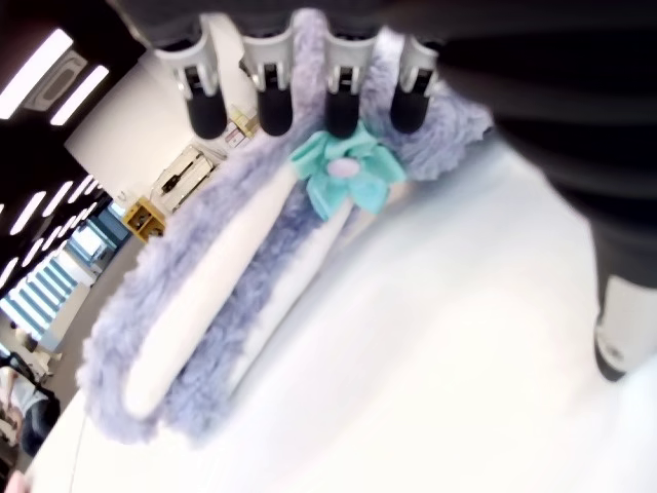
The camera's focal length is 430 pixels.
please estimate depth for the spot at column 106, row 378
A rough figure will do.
Looking through the camera, the spot at column 106, row 378 is about 14 centimeters away.
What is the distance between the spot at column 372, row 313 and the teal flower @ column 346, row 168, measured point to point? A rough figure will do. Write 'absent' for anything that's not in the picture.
Measured point to point, the spot at column 372, row 313 and the teal flower @ column 346, row 168 are 6 centimeters apart.
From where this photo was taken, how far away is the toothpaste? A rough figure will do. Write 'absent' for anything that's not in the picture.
absent
